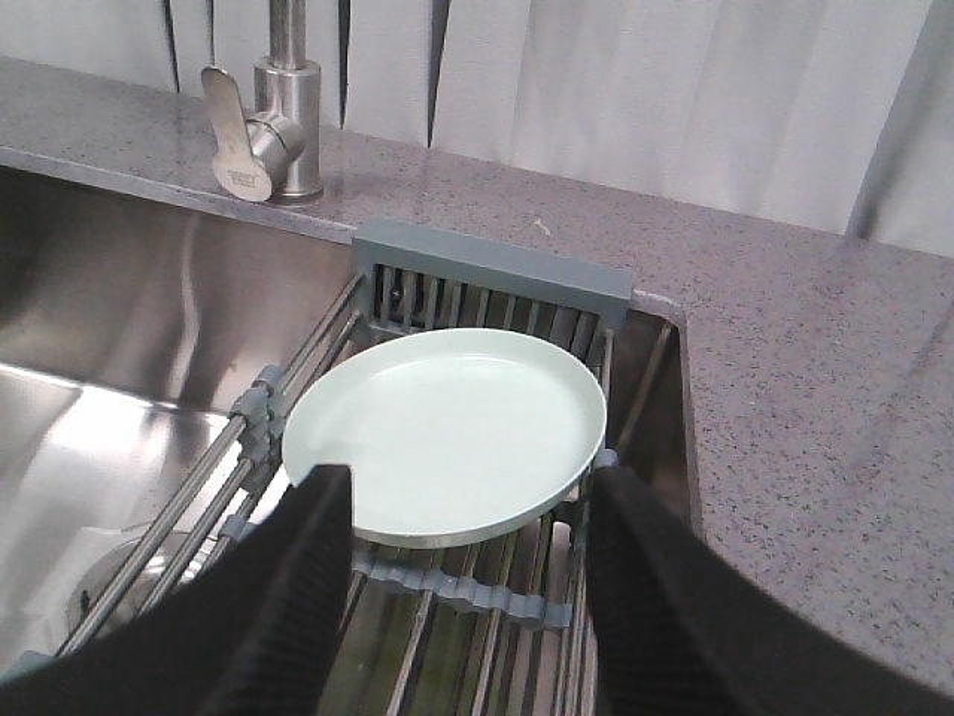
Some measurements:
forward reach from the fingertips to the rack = 15.0 inches
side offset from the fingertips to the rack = right: 0.6 inches
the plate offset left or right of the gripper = left: 0.5 inches
